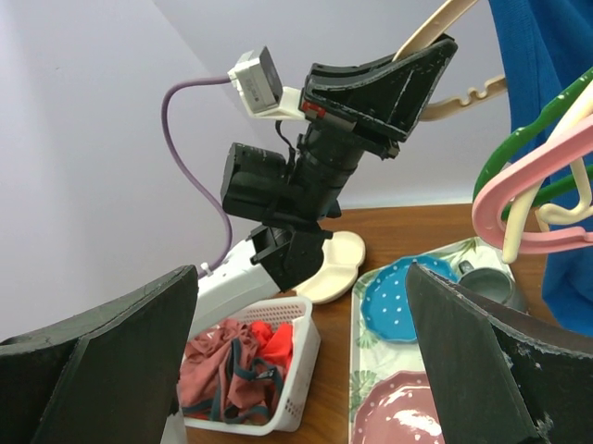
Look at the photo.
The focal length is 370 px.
- farthest of pixel [105, 297] and pixel [490, 39]: pixel [105, 297]
- pixel [315, 181] → pixel [105, 297] length: 64.0 centimetres
- camera range gap pixel [396, 196] over pixel [441, 424]: 84.3 centimetres
- lens-to-pixel [358, 386] distance: 64.6 centimetres
- pixel [313, 216] z distance from camera: 38.9 centimetres
